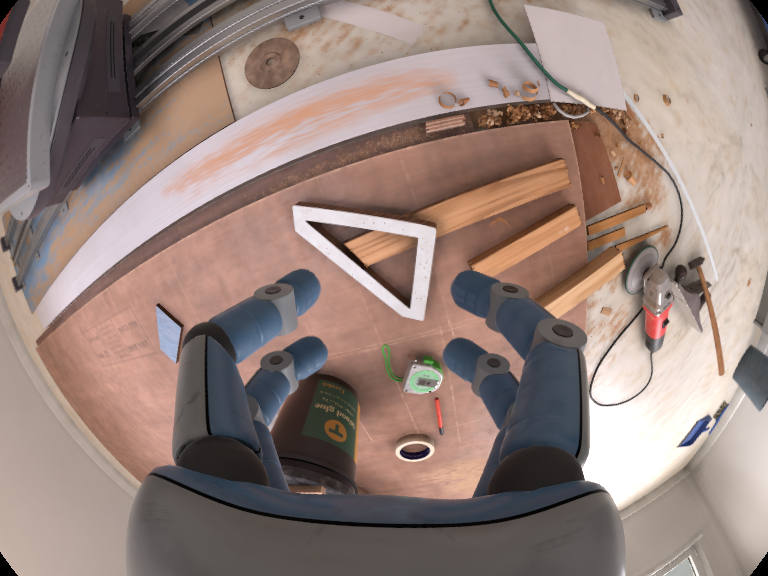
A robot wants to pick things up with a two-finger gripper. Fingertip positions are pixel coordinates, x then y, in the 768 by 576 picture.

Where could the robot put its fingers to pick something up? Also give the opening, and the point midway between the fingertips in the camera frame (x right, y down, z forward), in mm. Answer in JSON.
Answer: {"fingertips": [[400, 369], [445, 371]], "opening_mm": 88, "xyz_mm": [76, 159, 518]}

